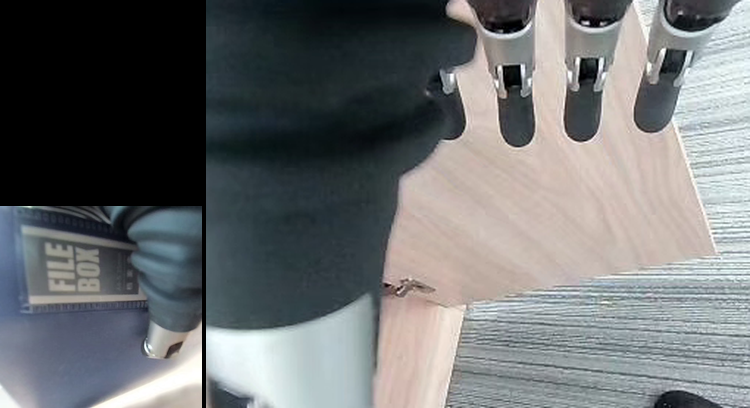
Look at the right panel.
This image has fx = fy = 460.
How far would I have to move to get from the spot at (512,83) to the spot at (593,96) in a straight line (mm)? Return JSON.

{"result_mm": 32}

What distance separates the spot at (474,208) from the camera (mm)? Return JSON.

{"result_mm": 485}

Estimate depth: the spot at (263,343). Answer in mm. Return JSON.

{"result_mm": 65}

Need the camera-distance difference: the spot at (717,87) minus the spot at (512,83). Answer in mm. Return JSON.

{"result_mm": 590}

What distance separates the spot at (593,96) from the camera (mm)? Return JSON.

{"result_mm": 181}

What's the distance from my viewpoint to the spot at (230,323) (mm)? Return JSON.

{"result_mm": 64}

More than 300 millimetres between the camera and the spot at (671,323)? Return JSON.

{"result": true}

